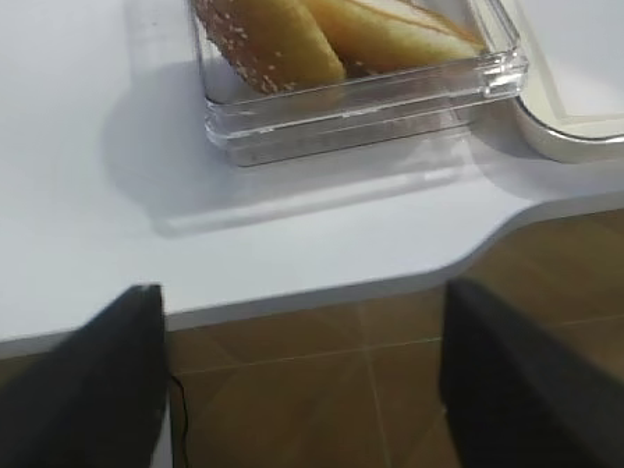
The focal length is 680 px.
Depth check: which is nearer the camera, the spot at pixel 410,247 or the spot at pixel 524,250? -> spot at pixel 410,247
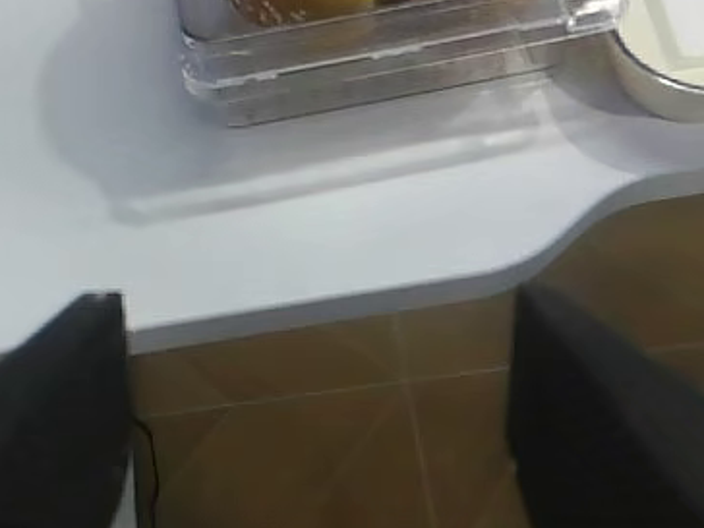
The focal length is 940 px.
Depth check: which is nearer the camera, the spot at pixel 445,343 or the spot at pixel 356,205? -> spot at pixel 356,205
